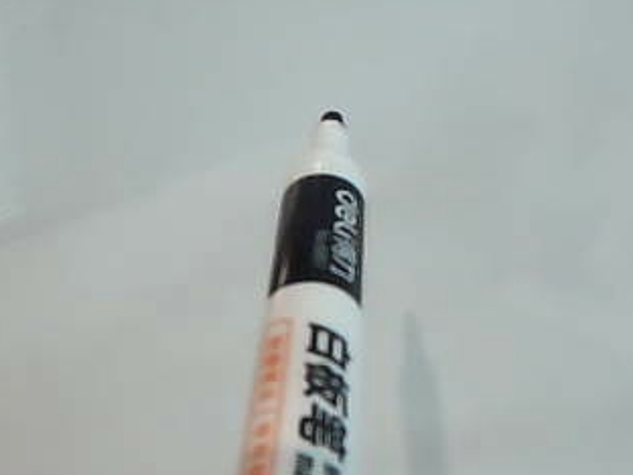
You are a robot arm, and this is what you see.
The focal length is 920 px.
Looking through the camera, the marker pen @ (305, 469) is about 10.9 cm away.
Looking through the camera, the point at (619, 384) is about 29.4 cm away.
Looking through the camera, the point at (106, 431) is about 52.7 cm away.
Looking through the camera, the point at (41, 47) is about 44.1 cm away.
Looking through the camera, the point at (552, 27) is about 26.9 cm away.
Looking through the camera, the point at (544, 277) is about 30.0 cm away.
